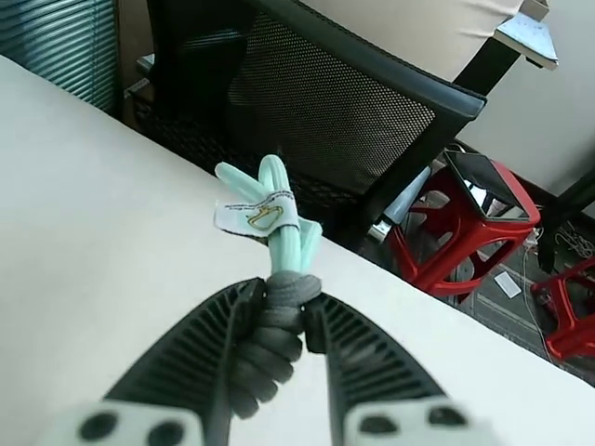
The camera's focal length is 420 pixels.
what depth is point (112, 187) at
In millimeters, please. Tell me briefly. The z-distance from the camera to point (112, 187) is 405 mm.
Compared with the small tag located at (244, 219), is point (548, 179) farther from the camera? yes
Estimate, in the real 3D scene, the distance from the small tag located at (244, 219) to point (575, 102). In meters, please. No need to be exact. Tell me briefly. The straight-line distance between the small tag located at (244, 219) and point (575, 102) is 2.21 m.
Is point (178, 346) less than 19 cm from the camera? yes
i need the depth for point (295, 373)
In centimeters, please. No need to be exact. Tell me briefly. In camera coordinates, point (295, 373) has a depth of 36 cm.
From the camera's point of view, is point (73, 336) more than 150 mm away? yes
